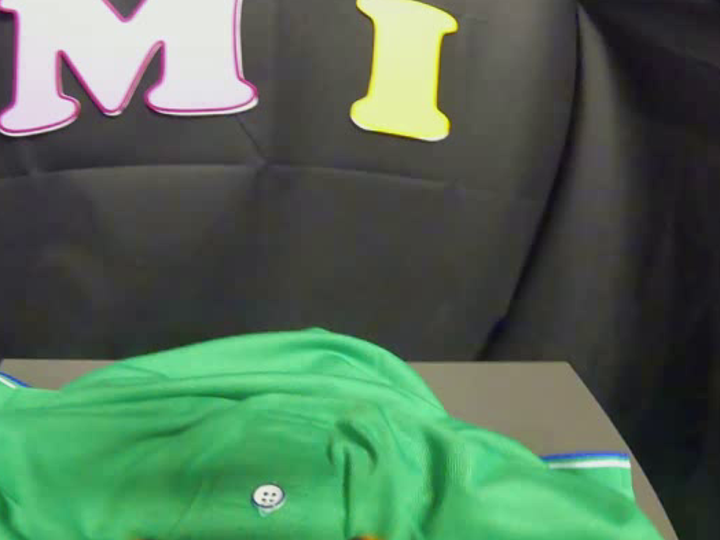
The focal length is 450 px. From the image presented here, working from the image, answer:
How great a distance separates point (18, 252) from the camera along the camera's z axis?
53.9 cm

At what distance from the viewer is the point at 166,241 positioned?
2.097 feet

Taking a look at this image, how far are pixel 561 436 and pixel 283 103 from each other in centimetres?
59.8

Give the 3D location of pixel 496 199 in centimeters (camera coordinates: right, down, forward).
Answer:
(25.4, -15.7, 80.0)

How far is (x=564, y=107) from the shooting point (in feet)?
2.41

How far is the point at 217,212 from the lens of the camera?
65.5cm

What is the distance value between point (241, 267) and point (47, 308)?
0.33 meters

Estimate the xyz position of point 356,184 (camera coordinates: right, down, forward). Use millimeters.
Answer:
(0, -159, 721)

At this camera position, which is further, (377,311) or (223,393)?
(377,311)

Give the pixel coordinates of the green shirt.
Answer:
(246, 478)

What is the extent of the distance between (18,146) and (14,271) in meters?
0.23

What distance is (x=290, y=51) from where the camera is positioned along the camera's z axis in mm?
594

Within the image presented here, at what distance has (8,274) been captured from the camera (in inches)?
21.39

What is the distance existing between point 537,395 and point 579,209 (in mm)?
639

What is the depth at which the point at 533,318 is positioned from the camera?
0.87 metres

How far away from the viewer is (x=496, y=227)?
825 millimetres

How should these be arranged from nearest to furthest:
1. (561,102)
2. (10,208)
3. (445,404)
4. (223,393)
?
(223,393)
(445,404)
(10,208)
(561,102)

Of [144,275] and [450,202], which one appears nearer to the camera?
[144,275]
